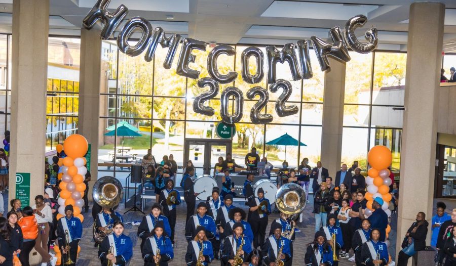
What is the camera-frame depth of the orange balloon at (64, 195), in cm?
1347.7
